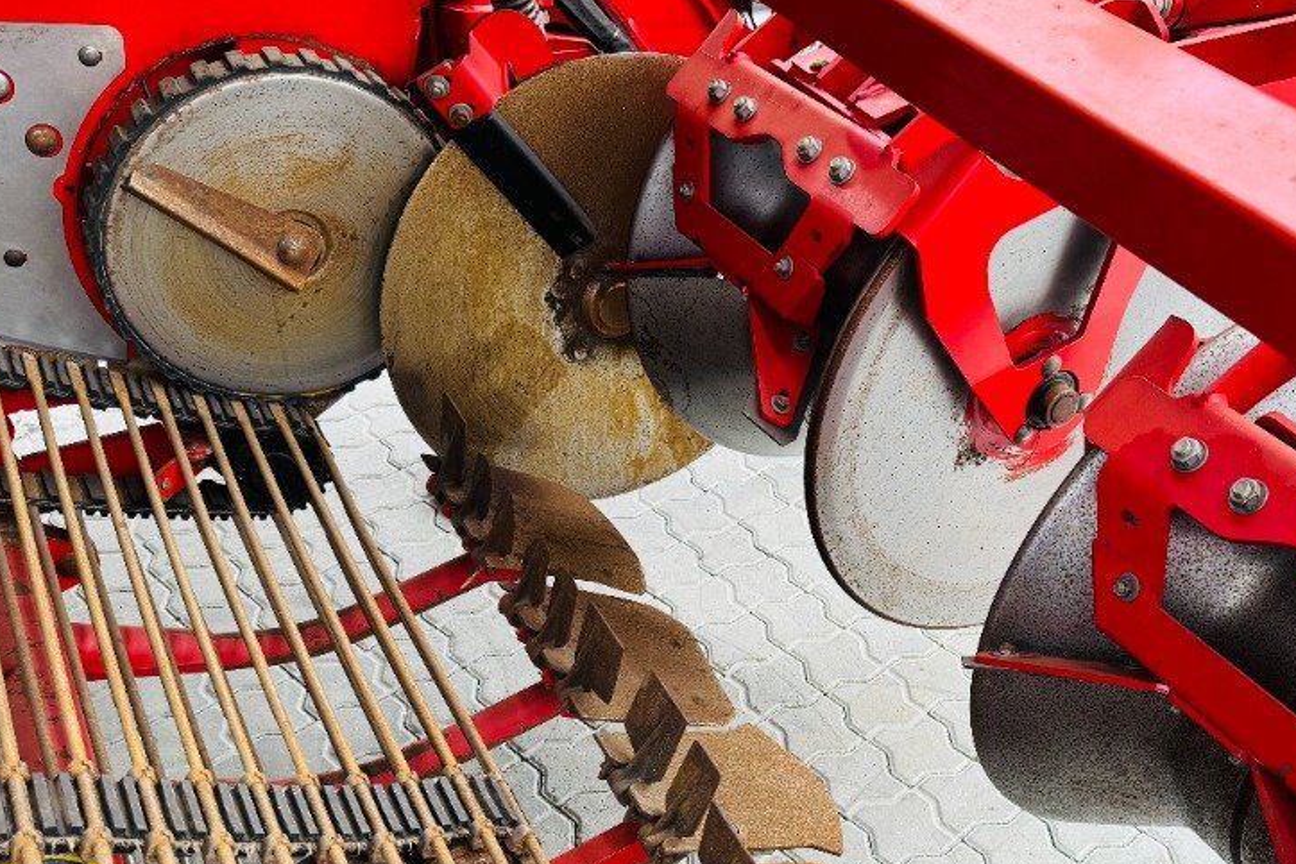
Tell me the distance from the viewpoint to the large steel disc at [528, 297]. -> 10.7 feet.
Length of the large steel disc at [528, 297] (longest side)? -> 1.8 feet.
